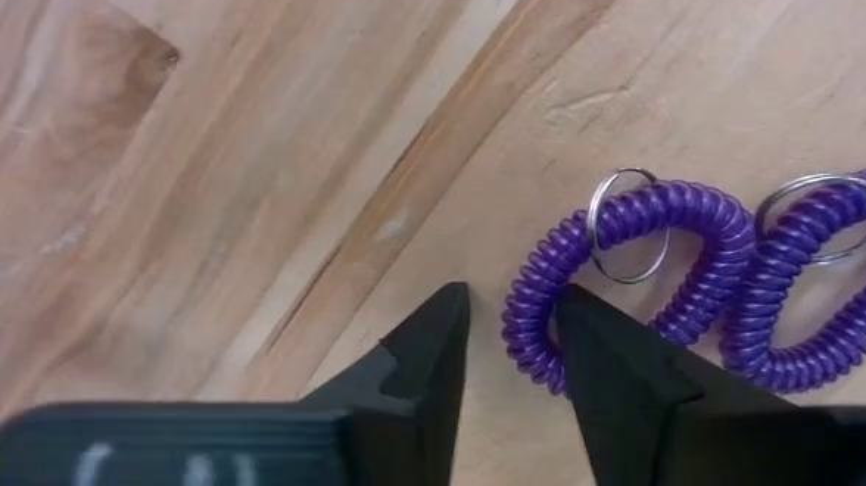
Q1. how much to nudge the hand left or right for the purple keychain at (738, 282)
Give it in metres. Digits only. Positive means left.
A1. -0.038

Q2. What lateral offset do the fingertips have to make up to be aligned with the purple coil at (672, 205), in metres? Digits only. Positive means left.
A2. -0.023

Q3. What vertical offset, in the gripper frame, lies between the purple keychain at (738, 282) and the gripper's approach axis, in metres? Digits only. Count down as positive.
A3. -0.016

